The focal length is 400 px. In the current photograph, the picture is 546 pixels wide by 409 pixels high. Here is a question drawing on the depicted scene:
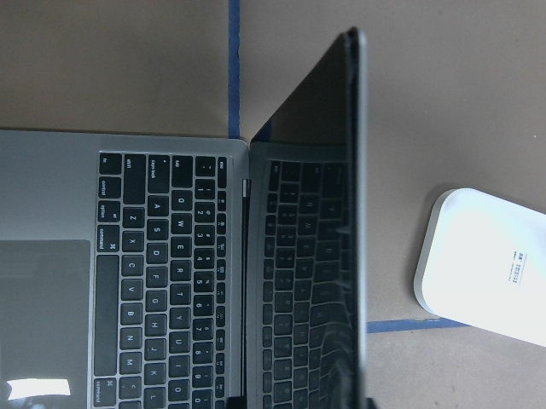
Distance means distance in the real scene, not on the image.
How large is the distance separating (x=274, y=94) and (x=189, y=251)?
15.5 cm

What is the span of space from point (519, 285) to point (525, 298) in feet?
0.045

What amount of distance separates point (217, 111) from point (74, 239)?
0.156 meters

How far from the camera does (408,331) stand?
362 millimetres

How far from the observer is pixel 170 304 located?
321 millimetres

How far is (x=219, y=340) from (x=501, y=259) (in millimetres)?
265

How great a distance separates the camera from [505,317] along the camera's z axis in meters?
0.364

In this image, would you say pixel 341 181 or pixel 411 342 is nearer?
pixel 341 181

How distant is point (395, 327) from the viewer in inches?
14.15

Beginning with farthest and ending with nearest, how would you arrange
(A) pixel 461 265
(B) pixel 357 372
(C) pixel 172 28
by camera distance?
(A) pixel 461 265, (C) pixel 172 28, (B) pixel 357 372

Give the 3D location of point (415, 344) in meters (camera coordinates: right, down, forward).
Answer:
(0.129, 0.126, 0.362)

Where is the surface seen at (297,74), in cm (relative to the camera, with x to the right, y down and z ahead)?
(2.1, -11.9, 35.6)

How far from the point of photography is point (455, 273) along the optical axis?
1.181 feet

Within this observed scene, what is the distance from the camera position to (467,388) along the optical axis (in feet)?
1.211

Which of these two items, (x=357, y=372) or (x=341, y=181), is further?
(x=341, y=181)

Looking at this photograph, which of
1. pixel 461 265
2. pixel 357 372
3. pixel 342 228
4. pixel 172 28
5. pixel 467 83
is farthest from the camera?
pixel 467 83

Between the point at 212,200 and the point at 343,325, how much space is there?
212 mm

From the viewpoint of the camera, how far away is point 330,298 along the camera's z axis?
0.163 metres

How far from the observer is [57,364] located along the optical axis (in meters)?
0.304

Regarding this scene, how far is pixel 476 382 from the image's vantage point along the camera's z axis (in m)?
0.371

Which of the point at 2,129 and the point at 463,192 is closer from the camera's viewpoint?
the point at 2,129

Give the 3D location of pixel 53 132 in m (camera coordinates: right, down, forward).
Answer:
(-0.174, -0.059, 0.313)

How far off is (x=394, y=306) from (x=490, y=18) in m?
0.301
